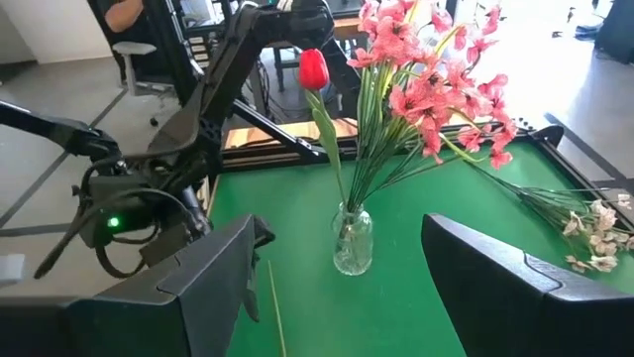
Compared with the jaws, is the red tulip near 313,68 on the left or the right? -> left
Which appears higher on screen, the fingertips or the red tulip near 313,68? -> the red tulip near 313,68
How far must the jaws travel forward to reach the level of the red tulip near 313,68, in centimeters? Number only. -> 29.8
